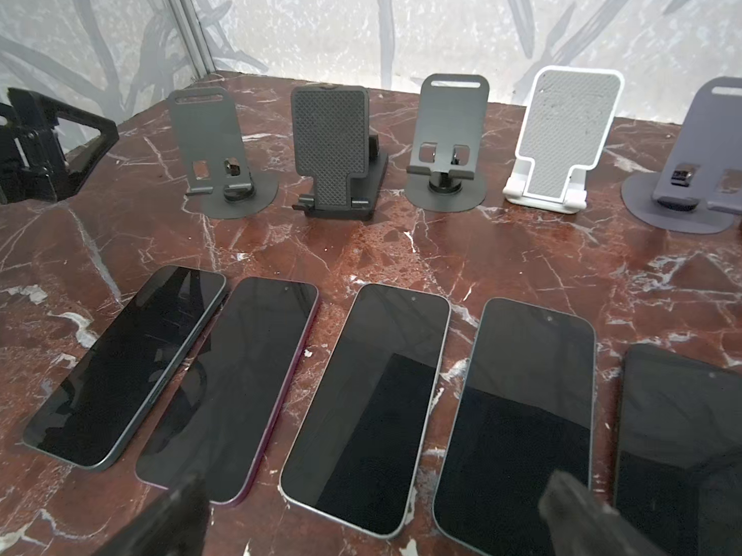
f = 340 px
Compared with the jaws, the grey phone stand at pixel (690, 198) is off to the right.
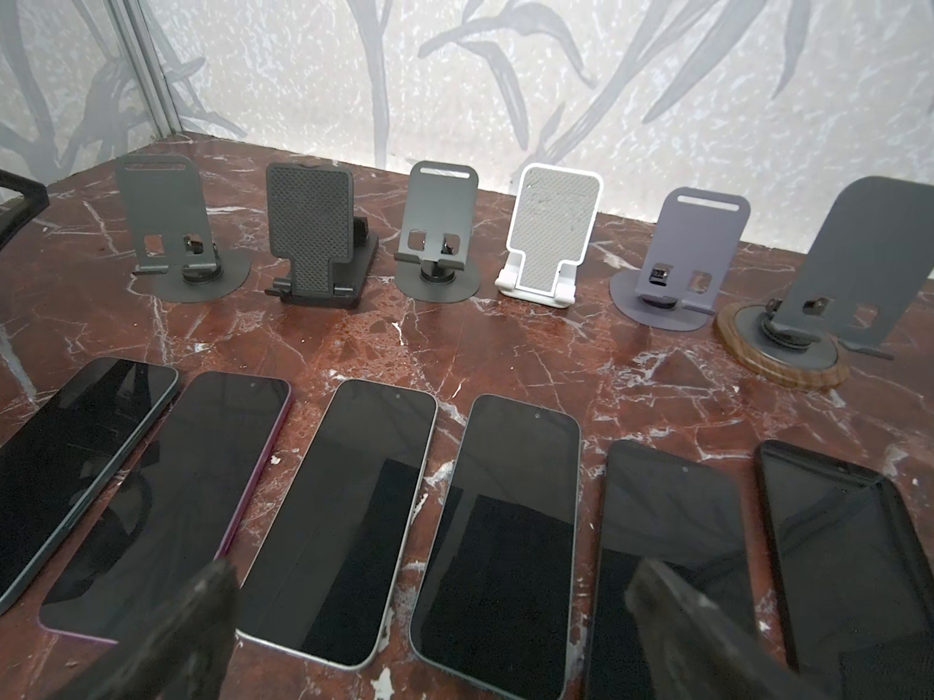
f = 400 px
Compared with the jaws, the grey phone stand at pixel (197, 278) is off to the left.
